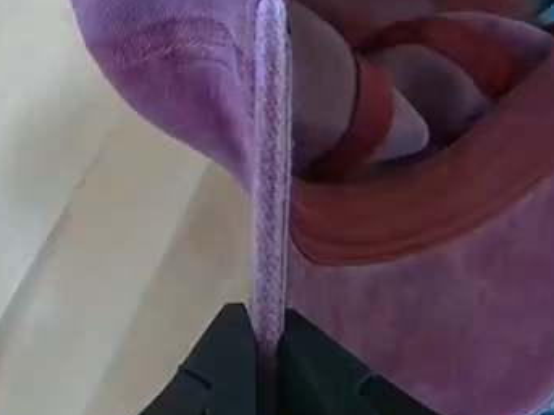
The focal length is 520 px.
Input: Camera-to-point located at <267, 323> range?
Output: 89 millimeters
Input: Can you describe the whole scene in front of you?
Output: A piece of purple or mauve fabric with reddish-brown bands fills much of my view, and an edge of it runs down to my dark gripper at the bottom. Behind it on the left is a pale, cream-coloured surface with faint lines.
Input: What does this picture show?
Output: It shows my dark gripper at the edge of a purplish cloth item with reddish-brown trim, above a pale surface.
